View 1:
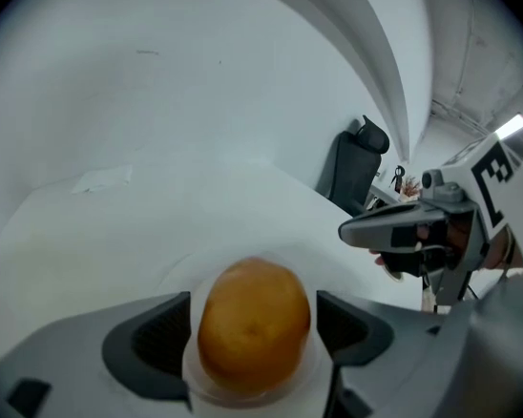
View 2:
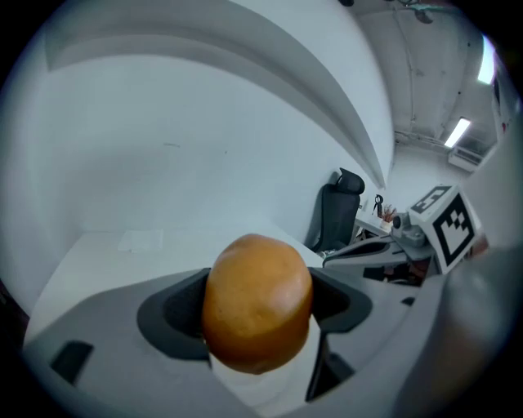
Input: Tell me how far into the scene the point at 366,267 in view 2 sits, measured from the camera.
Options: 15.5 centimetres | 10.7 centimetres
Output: 10.7 centimetres
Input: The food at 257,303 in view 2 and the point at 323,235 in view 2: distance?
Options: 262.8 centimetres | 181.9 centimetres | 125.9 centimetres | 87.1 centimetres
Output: 87.1 centimetres
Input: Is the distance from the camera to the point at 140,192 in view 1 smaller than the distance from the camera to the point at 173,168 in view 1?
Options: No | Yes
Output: Yes
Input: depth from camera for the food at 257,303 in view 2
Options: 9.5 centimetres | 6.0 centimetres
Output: 6.0 centimetres
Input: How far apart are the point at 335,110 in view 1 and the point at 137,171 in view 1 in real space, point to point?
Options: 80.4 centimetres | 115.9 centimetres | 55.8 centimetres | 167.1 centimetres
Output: 80.4 centimetres
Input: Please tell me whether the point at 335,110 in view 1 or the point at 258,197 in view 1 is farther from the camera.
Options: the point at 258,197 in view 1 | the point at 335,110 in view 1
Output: the point at 335,110 in view 1
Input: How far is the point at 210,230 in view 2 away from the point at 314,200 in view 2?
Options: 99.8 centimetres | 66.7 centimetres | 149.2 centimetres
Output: 66.7 centimetres
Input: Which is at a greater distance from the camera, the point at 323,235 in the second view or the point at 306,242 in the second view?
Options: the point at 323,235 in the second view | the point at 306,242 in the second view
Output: the point at 306,242 in the second view
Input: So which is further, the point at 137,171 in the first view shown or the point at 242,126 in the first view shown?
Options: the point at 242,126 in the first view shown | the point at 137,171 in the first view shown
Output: the point at 242,126 in the first view shown
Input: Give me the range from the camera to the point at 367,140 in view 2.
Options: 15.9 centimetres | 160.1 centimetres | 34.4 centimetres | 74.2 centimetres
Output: 74.2 centimetres
